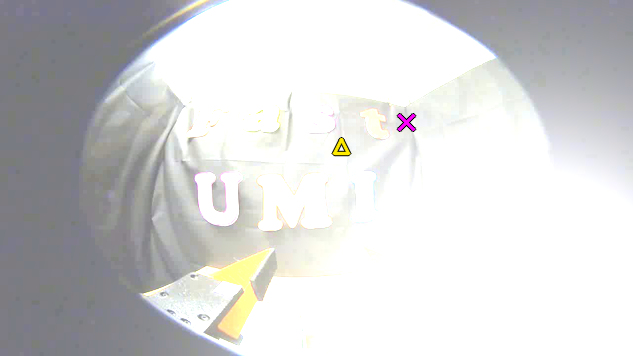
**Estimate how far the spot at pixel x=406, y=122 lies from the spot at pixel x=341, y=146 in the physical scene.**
0.572 m

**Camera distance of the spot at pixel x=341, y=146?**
0.842 m

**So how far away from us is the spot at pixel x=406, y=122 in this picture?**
0.923 m

